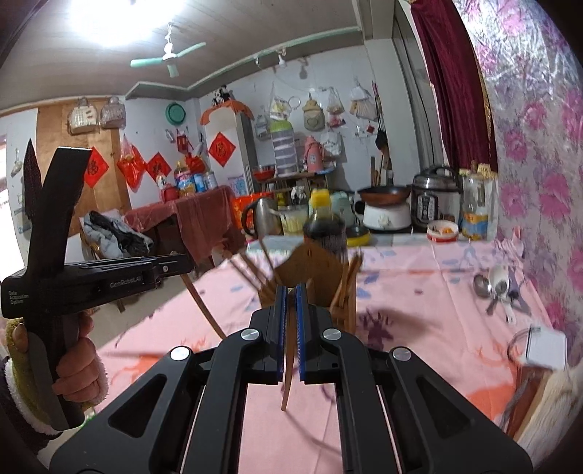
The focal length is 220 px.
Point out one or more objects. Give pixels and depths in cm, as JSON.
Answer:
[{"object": "wooden holder", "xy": [309, 277], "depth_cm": 36.3}]

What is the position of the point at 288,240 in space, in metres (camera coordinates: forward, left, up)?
(0.996, 0.015, -0.031)

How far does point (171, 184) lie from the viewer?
1691 millimetres

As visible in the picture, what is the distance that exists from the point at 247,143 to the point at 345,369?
2792 millimetres

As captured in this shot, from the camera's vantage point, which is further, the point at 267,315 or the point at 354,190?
the point at 354,190

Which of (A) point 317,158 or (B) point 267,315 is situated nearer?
(B) point 267,315

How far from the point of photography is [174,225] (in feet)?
6.041

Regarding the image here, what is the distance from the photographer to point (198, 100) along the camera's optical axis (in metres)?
2.745

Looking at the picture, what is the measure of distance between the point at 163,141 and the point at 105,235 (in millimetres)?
1606

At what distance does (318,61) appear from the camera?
2059 millimetres

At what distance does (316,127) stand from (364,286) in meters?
2.238

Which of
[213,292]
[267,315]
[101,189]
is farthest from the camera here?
[101,189]

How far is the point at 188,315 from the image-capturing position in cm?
51.6

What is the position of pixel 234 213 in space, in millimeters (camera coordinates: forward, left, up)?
(2315, 611, 208)

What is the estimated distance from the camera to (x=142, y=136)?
2140 mm

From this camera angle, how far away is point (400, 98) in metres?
1.767

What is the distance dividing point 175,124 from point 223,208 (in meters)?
1.643

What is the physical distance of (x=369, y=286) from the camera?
520mm
